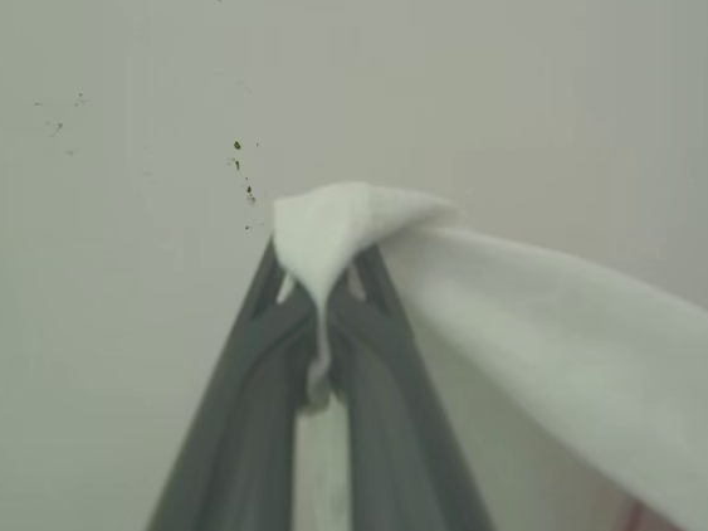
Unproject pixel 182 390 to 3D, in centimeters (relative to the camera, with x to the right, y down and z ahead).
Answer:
(-9.2, 6.7, 34.2)

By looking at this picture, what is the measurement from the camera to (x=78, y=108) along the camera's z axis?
0.365 meters

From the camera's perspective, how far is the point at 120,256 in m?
0.342

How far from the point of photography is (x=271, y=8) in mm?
403

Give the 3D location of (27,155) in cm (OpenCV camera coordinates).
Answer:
(-17.7, -5.9, 32.4)

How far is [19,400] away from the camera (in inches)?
12.55

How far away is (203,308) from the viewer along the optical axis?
0.364m

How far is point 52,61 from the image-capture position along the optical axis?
35.6 cm

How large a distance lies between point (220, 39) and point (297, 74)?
5.8cm

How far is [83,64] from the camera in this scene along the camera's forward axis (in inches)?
14.55

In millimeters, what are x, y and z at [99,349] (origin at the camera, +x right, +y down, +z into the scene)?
(-134, 44, 330)

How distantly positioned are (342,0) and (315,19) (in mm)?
24

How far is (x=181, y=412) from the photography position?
34.1 centimetres

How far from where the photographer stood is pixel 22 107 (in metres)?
0.333

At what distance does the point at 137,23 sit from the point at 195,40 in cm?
3.8
